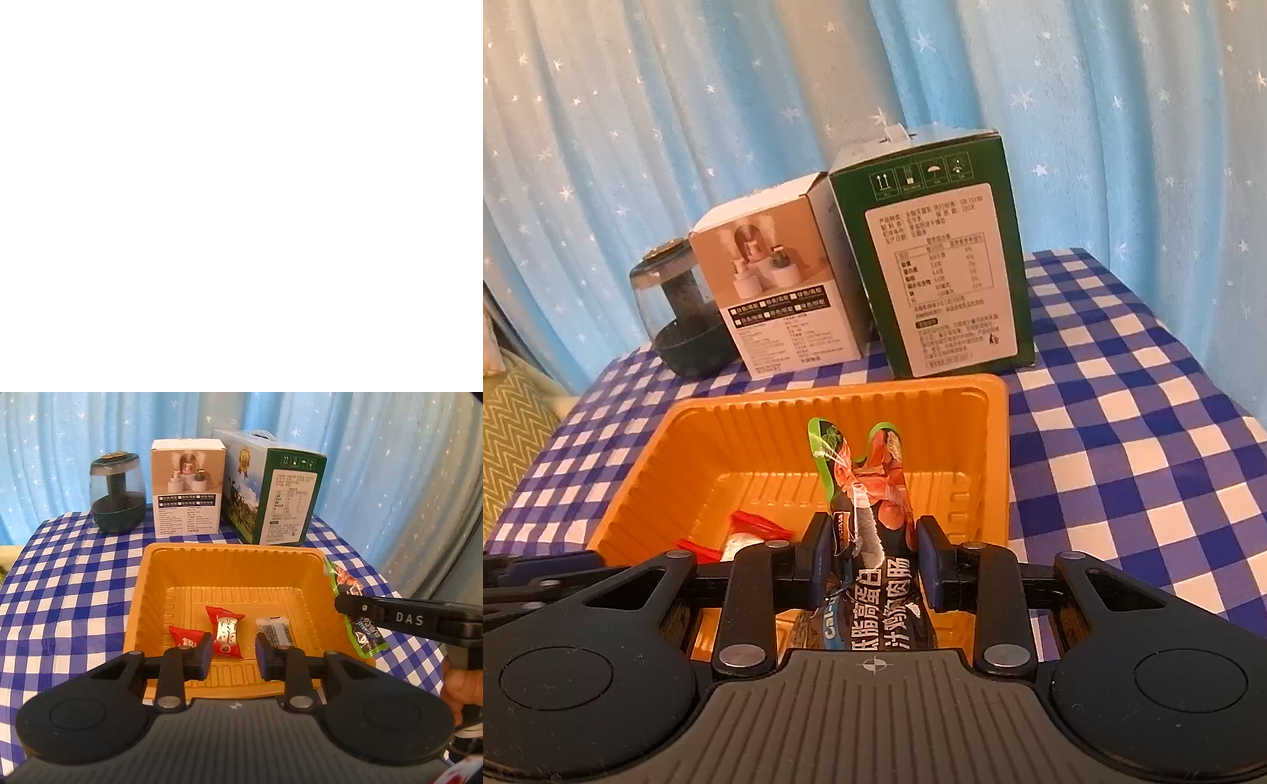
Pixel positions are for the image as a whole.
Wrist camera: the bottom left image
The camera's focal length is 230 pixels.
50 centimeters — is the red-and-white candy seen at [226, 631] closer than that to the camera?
yes
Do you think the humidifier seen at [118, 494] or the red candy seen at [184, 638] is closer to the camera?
the red candy
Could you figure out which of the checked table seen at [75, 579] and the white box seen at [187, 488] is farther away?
the white box
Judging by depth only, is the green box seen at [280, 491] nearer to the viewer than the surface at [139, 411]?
yes
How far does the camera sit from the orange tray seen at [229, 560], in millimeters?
325 millimeters
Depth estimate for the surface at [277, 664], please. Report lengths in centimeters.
9.4 centimeters
